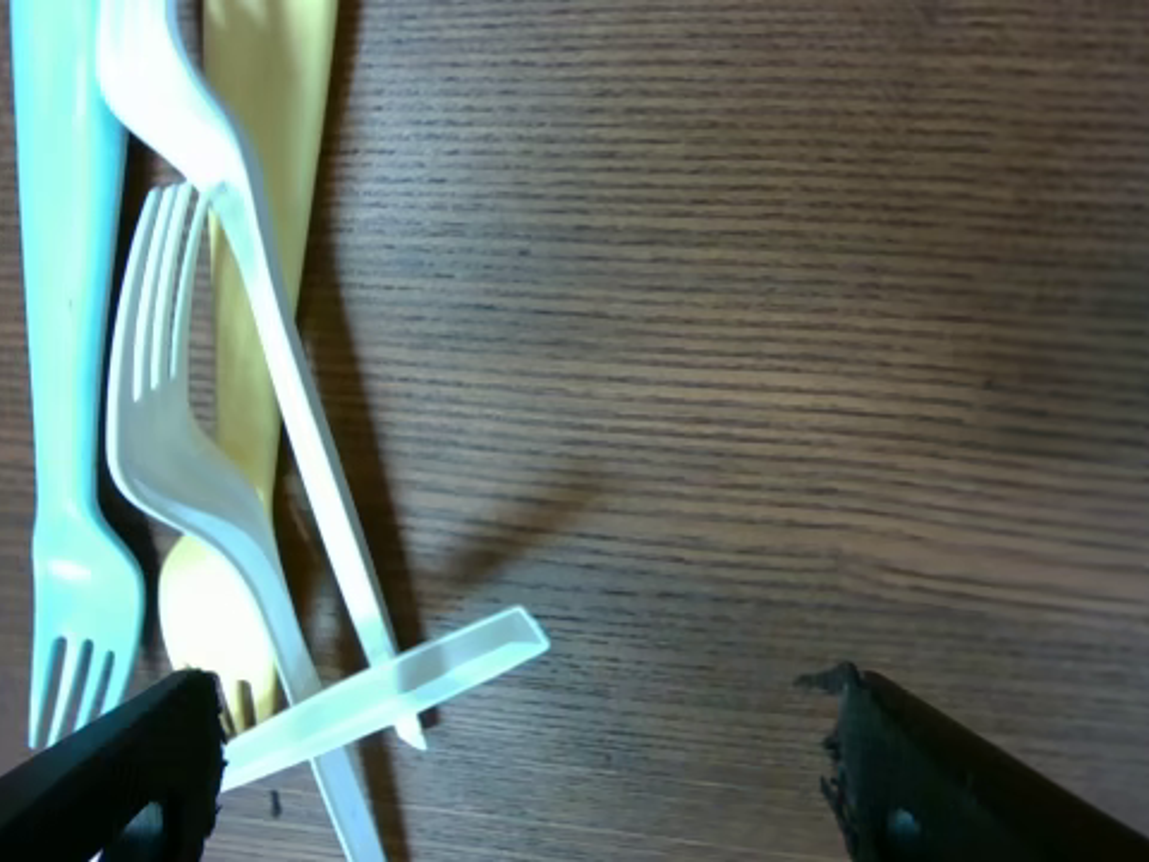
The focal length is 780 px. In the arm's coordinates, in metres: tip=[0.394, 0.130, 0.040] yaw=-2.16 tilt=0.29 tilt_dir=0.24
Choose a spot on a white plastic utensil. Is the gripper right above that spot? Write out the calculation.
White plastic utensil: pixel (412, 683)
Spot straight below the gripper: (586, 549)
Gap right in the picture ≈ -0.024 m
Gap up in the picture ≈ -0.015 m
Picture right, in the arm's axes = (cos(yaw), sin(yaw)) = (cos(-2.16), sin(-2.16)) = (-0.556, -0.831)
Picture up, in the arm's axes = (-sin(yaw), cos(yaw)) = (0.831, -0.556)
Move = gap right × picture right + gap up × picture up = -0.024 × (-0.556, -0.831) + (-0.015) × (0.831, -0.556) = (0.001, 0.028) m
New position = tip + move = (0.394, 0.130) + (0.001, 0.028) = (0.395, 0.158) m
Length of the move = √(0.001² + 0.028²) = 0.028 m
Lined up (within 0.02 m)? 0.028 ≥ 0.02, so no
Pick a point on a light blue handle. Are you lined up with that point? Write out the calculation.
Light blue handle: pixel (70, 140)
Spot straight below the gripper: (586, 549)
Gap right in the picture ≈ -0.088 m
Gap up in the picture ≈ 0.071 m
Picture right, in the arm's axes = (cos(yaw), sin(yaw)) = (cos(-2.16), sin(-2.16)) = (-0.556, -0.831)
Picture up, in the arm's axes = (-sin(yaw), cos(yaw)) = (0.831, -0.556)
Move = gap right × picture right + gap up × picture up = -0.088 × (-0.556, -0.831) + 0.071 × (0.831, -0.556) = (0.108, 0.034) m
New position = tip + move = (0.394, 0.130) + (0.108, 0.034) = (0.502, 0.164) m
Length of the move = √(0.108² + 0.034²) = 0.113 m
Lined up (within 0.02 m)? 0.113 ≥ 0.02, so no
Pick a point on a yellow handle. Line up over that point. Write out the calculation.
Yellow handle: pixel (269, 37)
Spot straight below the gripper: (586, 549)
Gap right in the picture ≈ -0.051 m
Gap up in the picture ≈ 0.085 m
Picture right, in the arm's axes = (cos(yaw), sin(yaw)) = (cos(-2.16), sin(-2.16)) = (-0.556, -0.831)
Picture up, in the arm's axes = (-sin(yaw), cos(yaw)) = (0.831, -0.556)
Move = gap right × picture right + gap up × picture up = -0.051 × (-0.556, -0.831) + 0.085 × (0.831, -0.556) = (0.099, -0.005) m
New position = tip + move = (0.394, 0.130) + (0.099, -0.005) = (0.493, 0.125) m
Length of the move = √(0.099² + (-0.005)²) = 0.099 m
Lined up already (within 0.02 m)? 0.099 ≥ 0.02, so no
